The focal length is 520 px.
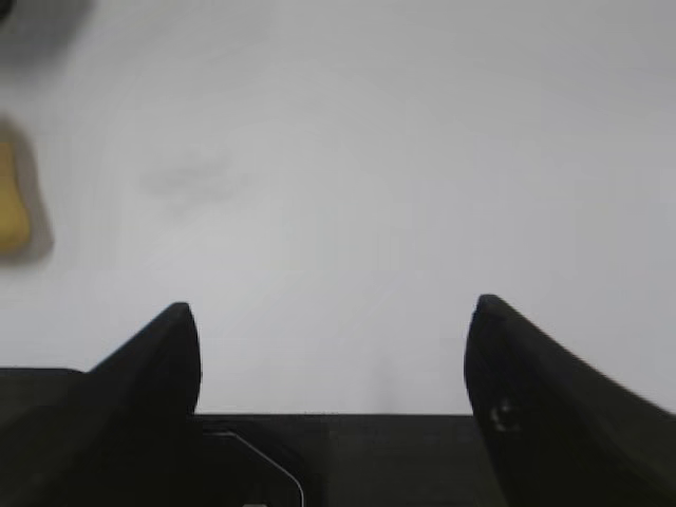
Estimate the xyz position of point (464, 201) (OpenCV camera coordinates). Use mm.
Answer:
(75, -20, 313)

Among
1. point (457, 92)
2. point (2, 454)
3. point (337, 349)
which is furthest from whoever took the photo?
point (457, 92)

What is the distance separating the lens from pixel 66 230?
310 mm

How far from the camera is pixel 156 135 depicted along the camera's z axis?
32.5 centimetres

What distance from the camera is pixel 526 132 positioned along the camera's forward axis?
324 millimetres

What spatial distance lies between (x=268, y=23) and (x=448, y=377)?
0.25m

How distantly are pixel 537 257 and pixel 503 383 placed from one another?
22.1 cm

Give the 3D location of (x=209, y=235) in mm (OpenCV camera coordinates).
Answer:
(-78, 0, 309)

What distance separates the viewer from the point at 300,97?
0.33 m

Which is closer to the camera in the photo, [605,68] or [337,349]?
[337,349]

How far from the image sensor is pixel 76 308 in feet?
0.98

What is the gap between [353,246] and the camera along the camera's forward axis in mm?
306

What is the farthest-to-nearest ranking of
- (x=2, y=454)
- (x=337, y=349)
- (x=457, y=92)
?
(x=457, y=92) > (x=337, y=349) > (x=2, y=454)

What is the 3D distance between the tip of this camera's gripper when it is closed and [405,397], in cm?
17.8

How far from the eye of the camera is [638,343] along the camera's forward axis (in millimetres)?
290

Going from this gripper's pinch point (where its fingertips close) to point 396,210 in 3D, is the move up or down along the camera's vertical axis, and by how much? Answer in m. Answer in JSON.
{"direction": "up", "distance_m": 0.040}

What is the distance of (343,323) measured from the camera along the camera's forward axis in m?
0.29

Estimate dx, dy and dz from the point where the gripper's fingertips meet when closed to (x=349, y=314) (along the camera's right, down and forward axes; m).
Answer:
(0.006, 0.020, 0.174)

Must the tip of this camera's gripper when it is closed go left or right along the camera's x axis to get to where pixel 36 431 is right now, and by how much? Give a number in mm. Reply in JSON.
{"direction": "left", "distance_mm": 41}

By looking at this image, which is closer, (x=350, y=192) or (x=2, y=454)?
(x=2, y=454)

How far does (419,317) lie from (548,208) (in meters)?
0.10

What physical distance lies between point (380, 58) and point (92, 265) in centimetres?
21.9

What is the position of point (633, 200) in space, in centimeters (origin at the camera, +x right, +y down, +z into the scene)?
(17.5, -2.0, 31.2)

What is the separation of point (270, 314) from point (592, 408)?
23.4 centimetres

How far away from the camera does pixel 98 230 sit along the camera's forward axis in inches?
12.19

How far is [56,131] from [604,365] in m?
0.35
